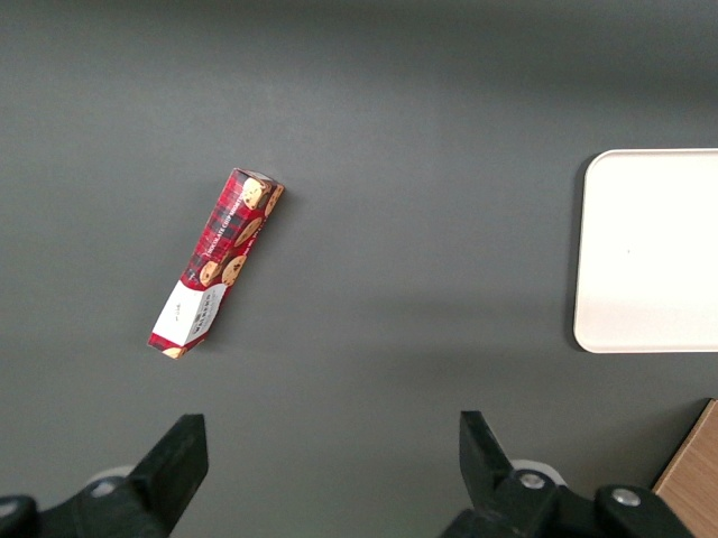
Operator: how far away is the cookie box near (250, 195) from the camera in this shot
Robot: Approx. 44.3 centimeters.
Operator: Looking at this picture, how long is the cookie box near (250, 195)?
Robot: Approx. 22.6 centimeters.
